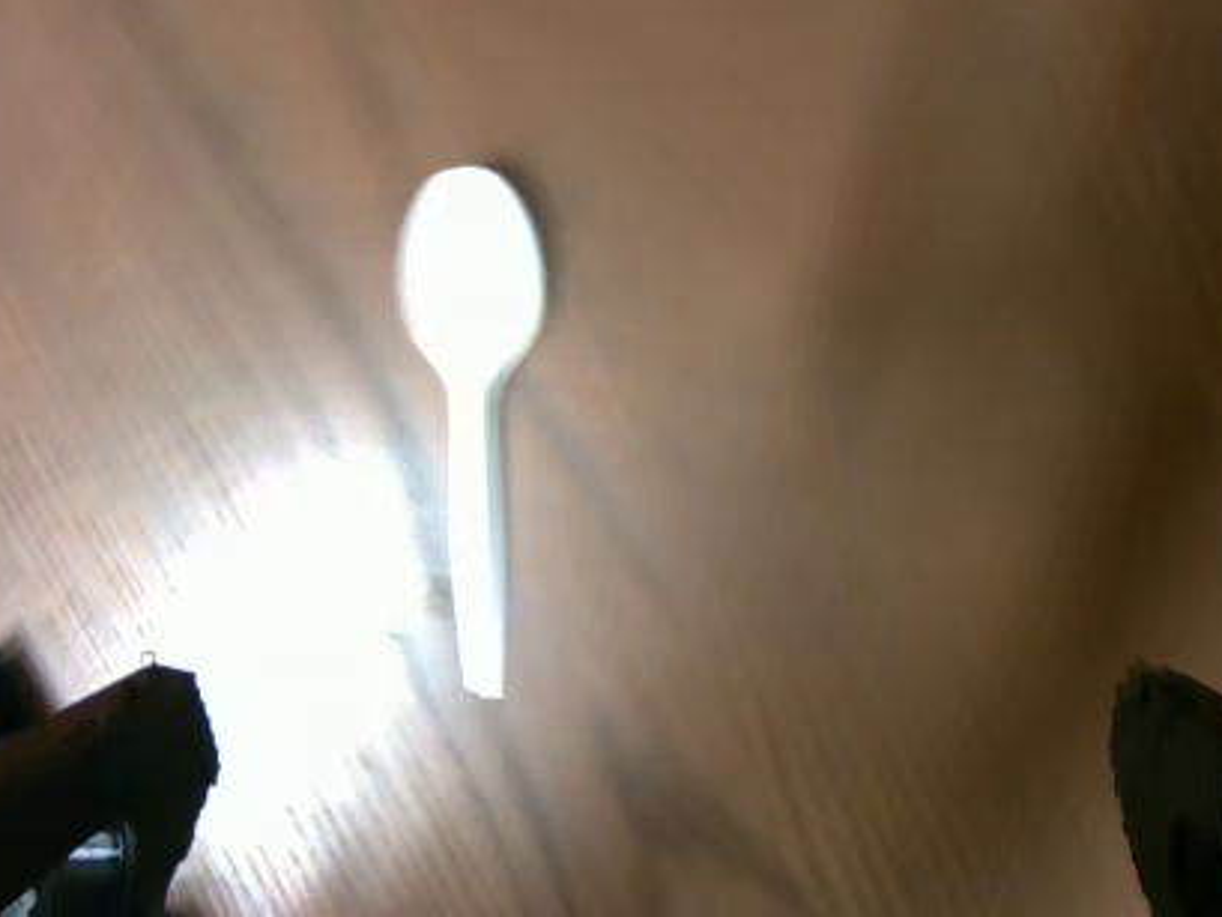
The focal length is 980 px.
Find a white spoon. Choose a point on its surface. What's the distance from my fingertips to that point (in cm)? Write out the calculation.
Where the fingertips would meet: pixel (641, 725), depth: about 9.5 cm
White spoon: pixel (473, 255), depth: about 30.7 cm
Ahead = object depth - fingertip depth = 30.7 - 9.5 = 21.2 cm
Right of the fingertips: about -5.5 cm
Down from the fingertips: about -7.3 cm
Total distance = sqrt(ahead^2 + right^2 + down^2) = sqrt(21.2^2 + (-5.5)^2 + (-7.3)^2) = 23.1 cm
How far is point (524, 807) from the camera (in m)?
0.321
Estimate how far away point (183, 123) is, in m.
0.307
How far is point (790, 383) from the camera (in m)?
0.311
